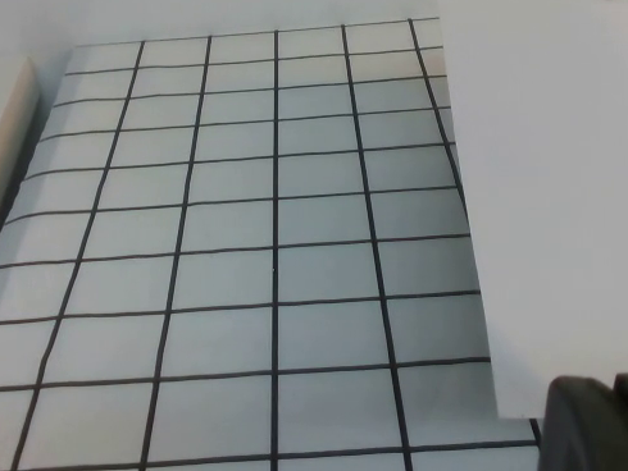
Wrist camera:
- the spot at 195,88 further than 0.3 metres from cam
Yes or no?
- Yes.
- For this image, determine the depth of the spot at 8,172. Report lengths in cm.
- Around 49.3 centimetres.
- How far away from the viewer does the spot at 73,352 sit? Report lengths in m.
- 0.350 metres.
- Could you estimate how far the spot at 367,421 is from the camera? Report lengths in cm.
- 31.1 centimetres.
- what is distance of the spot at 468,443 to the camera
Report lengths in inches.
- Around 11.8 inches.
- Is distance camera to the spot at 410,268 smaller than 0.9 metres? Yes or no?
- Yes.
